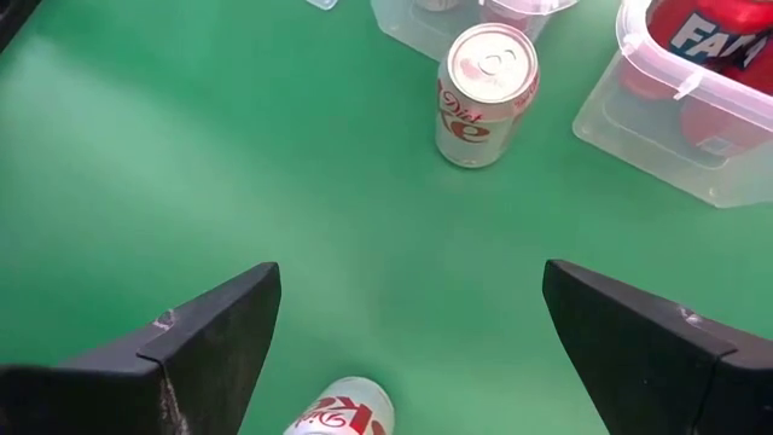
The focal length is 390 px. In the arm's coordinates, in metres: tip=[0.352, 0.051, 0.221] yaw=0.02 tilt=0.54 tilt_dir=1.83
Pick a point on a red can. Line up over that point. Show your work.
Red can: pixel (704, 29)
Going straight down, the gripper lands at: (435, 282)
Error right in the image ≈ 0.181 m
Error up in the image ≈ 0.164 m
Image right, in the arm's axes = (cos(yaw), sin(yaw)) = (cos(0.02), sin(0.02)) = (1.000, 0.020)
Image up, in the arm's axes = (-sin(yaw), cos(yaw)) = (-0.020, 1.000)
Move = error right × image right + error up × image up = 0.181 × (1.000, 0.020) + 0.164 × (-0.020, 1.000) = (0.178, 0.168) m
New position = tip + move = (0.352, 0.051) + (0.178, 0.168) = (0.530, 0.219) m
Distance to move = √(0.178² + 0.168²) = 0.245 m
Lined up before moving (within 0.02 m)? 0.245 ≥ 0.02, so no
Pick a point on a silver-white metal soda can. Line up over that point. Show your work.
Silver-white metal soda can: pixel (489, 67)
Going straight down, the gripper lands at: (435, 282)
Error right in the image ≈ 0.039 m
Error up in the image ≈ 0.131 m
Image right, in the arm's axes = (cos(yaw), sin(yaw)) = (cos(0.02), sin(0.02)) = (1.000, 0.020)
Image up, in the arm's axes = (-sin(yaw), cos(yaw)) = (-0.020, 1.000)
Move = error right × image right + error up × image up = 0.039 × (1.000, 0.020) + 0.131 × (-0.020, 1.000) = (0.036, 0.132) m
New position = tip + move = (0.352, 0.051) + (0.036, 0.132) = (0.388, 0.183) m
Distance to move = √(0.036² + 0.132²) = 0.137 m
Lined up before moving (within 0.02 m)? 0.137 ≥ 0.02, so no
